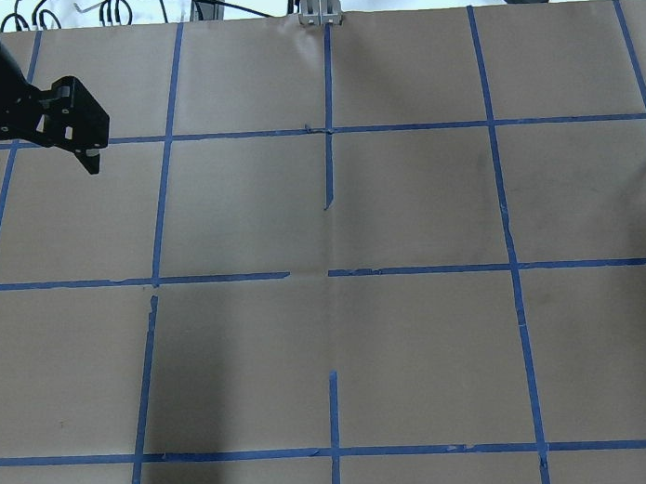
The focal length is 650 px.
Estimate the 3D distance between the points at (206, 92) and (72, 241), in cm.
31.6
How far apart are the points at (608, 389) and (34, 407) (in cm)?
72.0
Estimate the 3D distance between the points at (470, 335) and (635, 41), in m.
0.57
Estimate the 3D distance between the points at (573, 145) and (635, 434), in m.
0.42
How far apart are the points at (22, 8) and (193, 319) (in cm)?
77.4
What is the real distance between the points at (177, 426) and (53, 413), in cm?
16.4
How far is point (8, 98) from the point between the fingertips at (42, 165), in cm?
12.5
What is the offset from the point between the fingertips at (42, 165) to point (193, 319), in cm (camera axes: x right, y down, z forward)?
7.4, 15.0, 30.4
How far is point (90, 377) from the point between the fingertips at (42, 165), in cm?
35.8
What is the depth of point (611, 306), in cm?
84.1
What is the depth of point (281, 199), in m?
0.94
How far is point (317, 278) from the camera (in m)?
0.88
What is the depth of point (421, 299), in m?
0.86
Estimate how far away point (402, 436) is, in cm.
79.1
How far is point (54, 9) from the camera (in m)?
1.22
